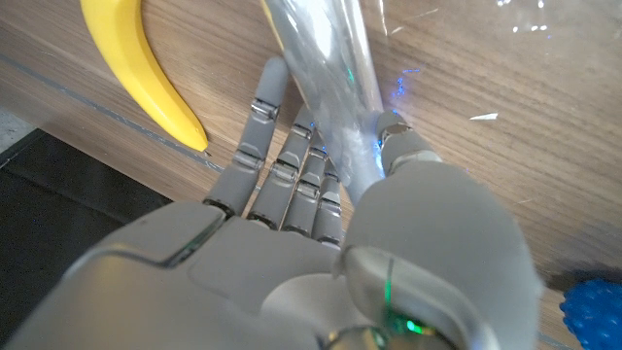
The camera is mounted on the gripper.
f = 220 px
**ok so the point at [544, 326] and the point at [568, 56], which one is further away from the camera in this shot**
the point at [544, 326]

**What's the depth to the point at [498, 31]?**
102 millimeters

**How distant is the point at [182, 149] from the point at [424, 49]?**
316 millimeters

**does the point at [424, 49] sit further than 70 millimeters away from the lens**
yes

